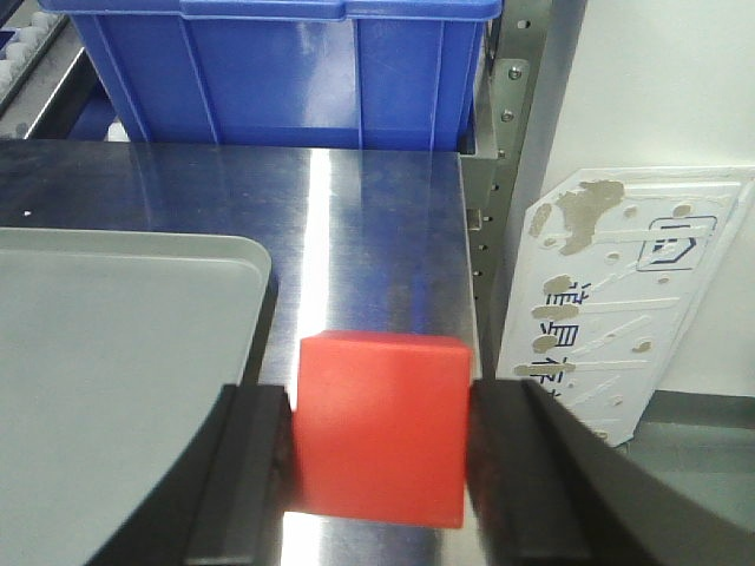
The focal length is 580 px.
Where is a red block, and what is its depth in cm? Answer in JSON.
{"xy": [380, 401], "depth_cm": 10.8}
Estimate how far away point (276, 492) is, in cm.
9.4
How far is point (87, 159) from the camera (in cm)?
53.3
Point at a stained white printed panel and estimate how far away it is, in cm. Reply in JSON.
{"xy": [615, 307], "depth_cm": 95.2}
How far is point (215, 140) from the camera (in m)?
0.551
